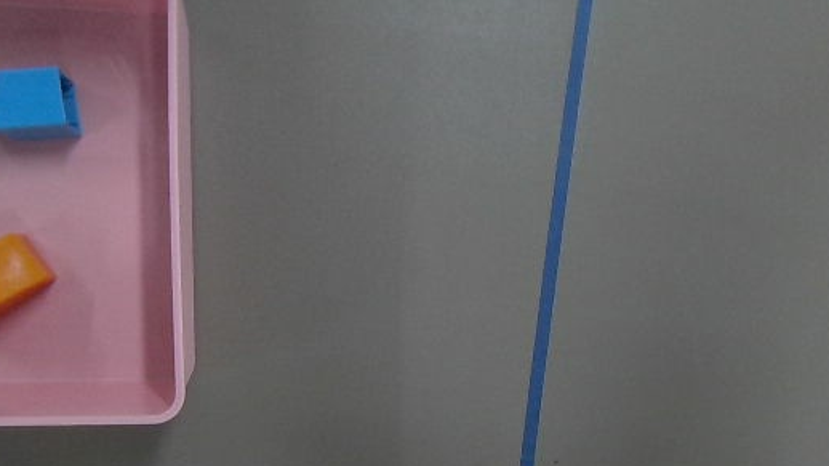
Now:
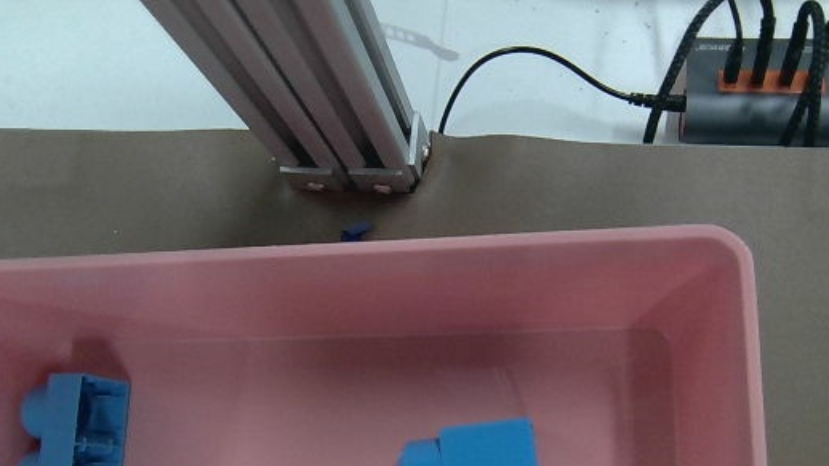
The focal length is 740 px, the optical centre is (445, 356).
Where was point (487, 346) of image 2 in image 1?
[37, 17]
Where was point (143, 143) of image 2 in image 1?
out of view
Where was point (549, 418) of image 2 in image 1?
[89, 79]
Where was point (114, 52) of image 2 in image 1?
out of view
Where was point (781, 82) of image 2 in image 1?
out of view
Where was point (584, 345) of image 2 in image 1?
[117, 23]
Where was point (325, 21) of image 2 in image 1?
out of view
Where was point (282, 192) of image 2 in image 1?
out of view
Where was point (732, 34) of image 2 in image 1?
out of view
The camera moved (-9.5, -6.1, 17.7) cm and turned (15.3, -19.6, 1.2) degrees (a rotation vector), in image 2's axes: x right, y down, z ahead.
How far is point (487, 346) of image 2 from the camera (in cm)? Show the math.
Same point in image 1: (37, 17)
Lens distortion: small
Corrected for the turn = (37, 17) rotated by (-15.3, 19.6, -1.2) degrees = (338, 264)
Parallax in x = 338 − 487 = -149 px
Pixels from centre = 338 − 445 = -107 px
Depth = (focal length × move right − pixels from centre × move ahead) ÷ parallax = (740 × (-9.5) − (-107) × 17.7) ÷ (-149) = (-7030 − (-1893.9)) ÷ (-149) = -5136.1 ÷ (-149) = 34.5 cm
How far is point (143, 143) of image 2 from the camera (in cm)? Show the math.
Same point in image 1: out of view, so can't triangulate
Depth ≈ 39.1 cm
